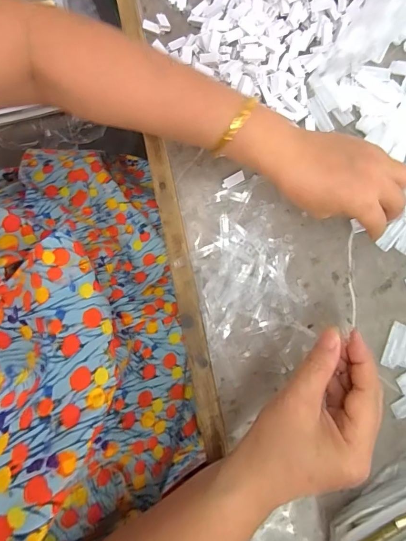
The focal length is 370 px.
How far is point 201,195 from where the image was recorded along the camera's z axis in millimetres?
365

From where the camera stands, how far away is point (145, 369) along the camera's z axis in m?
0.416

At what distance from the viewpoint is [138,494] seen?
398 millimetres

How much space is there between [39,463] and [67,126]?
46.7cm

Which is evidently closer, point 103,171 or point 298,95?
point 298,95

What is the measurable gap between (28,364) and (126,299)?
0.441 ft

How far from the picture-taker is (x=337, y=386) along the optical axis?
308 millimetres

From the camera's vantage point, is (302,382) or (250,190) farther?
(250,190)

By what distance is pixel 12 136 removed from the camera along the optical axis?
0.567 m

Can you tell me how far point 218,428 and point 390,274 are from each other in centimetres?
21.1

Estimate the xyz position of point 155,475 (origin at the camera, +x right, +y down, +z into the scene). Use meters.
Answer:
(-0.040, 0.176, 0.400)

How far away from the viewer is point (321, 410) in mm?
269

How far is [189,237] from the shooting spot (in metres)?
0.361

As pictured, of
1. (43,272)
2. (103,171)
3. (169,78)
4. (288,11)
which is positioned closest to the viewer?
(169,78)

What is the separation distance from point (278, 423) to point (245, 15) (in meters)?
0.356

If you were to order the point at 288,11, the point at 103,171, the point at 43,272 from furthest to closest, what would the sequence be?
the point at 103,171, the point at 288,11, the point at 43,272

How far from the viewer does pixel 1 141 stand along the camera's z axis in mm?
568

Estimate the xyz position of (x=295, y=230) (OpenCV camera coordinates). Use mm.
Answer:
(93, -44, 364)

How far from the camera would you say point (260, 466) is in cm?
27.1

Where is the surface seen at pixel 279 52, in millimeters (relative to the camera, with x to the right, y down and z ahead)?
(82, -234, 346)

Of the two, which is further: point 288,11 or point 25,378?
point 288,11

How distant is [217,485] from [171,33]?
404 mm

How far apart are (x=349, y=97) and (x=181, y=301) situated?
0.861 ft
